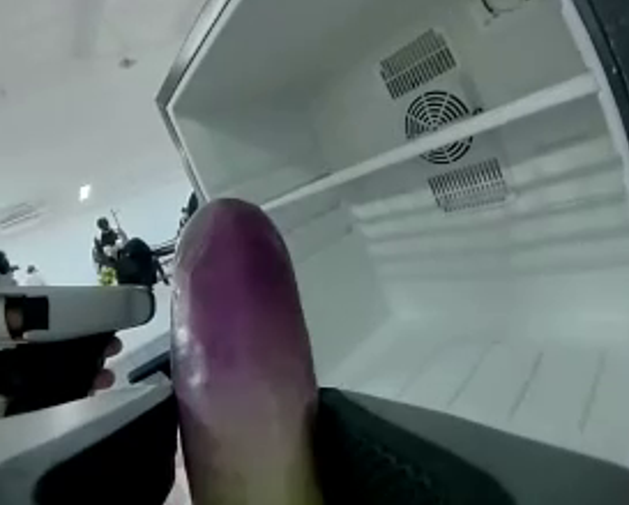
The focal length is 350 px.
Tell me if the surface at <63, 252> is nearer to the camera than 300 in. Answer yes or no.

yes

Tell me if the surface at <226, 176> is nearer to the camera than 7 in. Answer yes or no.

no

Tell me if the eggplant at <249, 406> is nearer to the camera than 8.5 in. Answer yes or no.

yes

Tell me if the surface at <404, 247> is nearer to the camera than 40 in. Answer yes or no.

yes

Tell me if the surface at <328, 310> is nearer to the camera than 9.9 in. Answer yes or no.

no

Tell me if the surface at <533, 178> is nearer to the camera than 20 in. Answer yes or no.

yes

